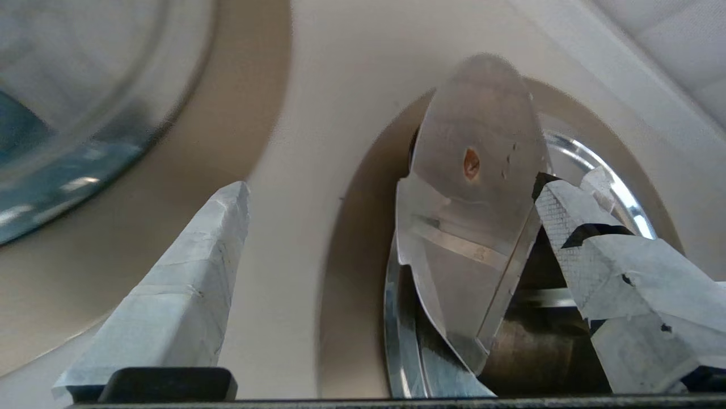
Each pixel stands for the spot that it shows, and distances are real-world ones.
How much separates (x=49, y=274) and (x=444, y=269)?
157mm

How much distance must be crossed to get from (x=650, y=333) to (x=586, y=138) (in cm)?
21.9

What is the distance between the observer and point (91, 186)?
4.94 inches

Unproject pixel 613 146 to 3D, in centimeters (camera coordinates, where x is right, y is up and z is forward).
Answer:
(18.4, 4.4, 26.8)

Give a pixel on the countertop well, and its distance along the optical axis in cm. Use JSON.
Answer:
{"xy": [363, 239], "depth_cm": 17.1}

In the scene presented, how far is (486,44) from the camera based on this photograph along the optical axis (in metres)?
0.234

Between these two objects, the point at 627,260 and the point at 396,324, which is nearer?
the point at 627,260

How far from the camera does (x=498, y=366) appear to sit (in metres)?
0.191

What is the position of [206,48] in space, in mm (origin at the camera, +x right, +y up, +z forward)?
(-67, 66, 153)

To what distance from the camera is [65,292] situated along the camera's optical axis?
119mm

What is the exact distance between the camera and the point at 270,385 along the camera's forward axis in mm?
141

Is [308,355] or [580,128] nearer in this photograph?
[308,355]

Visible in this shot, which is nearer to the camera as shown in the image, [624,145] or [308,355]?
[308,355]

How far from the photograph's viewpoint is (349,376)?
155mm

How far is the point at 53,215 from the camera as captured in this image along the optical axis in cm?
12.1

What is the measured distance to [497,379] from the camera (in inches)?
7.42

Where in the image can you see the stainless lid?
(476, 187)

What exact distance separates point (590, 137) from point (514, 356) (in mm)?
162

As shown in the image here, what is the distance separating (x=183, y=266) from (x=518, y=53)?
247 mm
